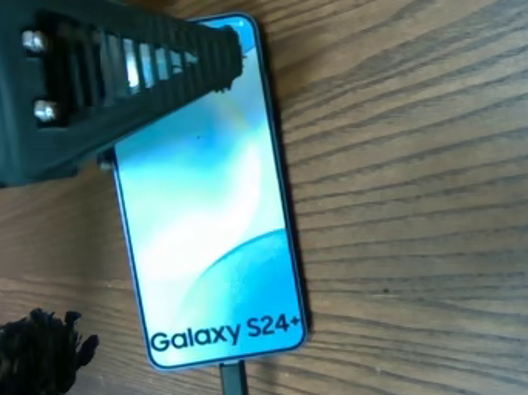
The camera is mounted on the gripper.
Question: Give me the fingertip distance to the phone at (207,230). [centimeters]
Answer: 15.0 centimeters

